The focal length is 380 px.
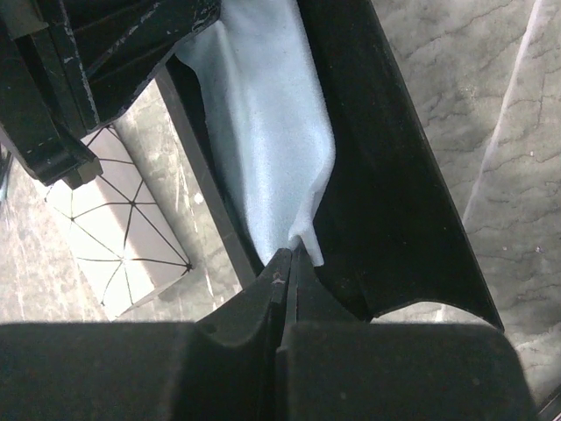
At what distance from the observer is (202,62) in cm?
17.1

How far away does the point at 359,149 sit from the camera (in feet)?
0.492

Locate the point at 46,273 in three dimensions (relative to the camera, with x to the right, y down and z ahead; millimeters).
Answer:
(-222, 60, 376)

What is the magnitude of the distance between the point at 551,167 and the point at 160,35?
0.474 ft

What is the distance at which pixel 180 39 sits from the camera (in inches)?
6.00

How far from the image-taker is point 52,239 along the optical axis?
13.80 inches

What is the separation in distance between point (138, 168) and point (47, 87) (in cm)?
14.4

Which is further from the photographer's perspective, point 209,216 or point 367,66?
point 209,216

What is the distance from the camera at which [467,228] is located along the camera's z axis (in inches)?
5.34

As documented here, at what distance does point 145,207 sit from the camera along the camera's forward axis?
23.4 cm

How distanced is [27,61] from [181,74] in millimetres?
80

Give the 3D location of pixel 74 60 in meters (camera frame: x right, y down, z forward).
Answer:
(-0.055, -0.040, 0.105)

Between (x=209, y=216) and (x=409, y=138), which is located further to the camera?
(x=209, y=216)

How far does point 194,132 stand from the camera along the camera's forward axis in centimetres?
17.2

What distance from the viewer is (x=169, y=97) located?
17.6 centimetres

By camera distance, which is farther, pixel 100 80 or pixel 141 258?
pixel 141 258

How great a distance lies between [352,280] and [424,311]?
0.032 metres

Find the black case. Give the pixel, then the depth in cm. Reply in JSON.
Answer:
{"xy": [384, 175], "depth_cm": 14.6}
